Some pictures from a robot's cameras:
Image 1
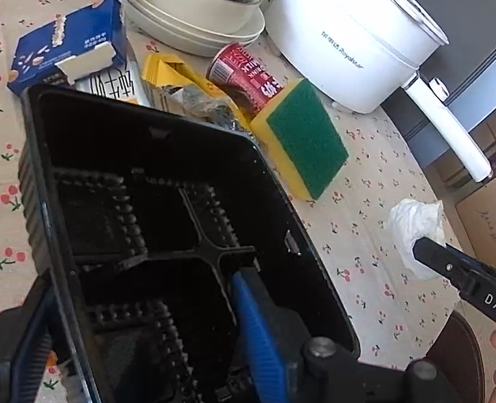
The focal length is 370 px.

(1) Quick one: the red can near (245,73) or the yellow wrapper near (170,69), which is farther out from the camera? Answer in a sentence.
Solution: The farther one is the red can.
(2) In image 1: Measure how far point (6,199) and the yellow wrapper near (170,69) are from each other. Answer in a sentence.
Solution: The distance is about 0.137 m.
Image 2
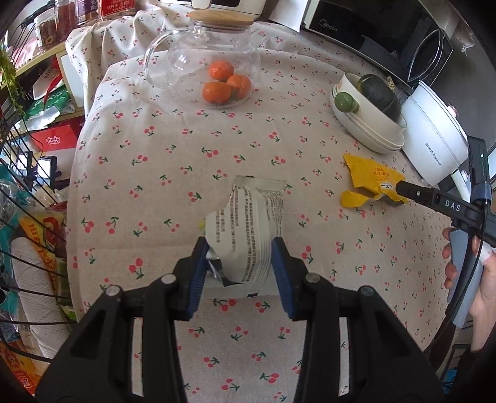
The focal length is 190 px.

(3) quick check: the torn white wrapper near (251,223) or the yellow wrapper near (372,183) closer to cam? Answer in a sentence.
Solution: The torn white wrapper is closer.
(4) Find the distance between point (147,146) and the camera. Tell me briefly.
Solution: 0.188 m from the camera.
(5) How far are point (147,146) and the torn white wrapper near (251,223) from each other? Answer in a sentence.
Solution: I'd say 0.147 m.
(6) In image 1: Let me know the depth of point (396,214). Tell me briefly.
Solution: Depth: 0.284 m.
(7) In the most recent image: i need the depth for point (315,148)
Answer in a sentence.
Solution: It's 0.243 m away.
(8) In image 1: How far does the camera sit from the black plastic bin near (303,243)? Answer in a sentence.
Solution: Its depth is about 0.160 m.
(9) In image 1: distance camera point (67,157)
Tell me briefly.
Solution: Estimated at 0.127 m.
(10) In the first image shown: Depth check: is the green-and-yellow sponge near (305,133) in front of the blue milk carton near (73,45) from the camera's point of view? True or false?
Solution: false
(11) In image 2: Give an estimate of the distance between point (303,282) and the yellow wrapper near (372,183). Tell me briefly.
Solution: Close to 0.215 m.
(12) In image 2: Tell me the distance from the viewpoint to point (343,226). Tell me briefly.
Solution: Looks like 0.194 m.
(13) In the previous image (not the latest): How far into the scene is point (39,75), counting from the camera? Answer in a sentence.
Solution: The camera is 0.217 m from point (39,75).
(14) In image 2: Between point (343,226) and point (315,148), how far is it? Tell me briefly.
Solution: 0.112 m or so.
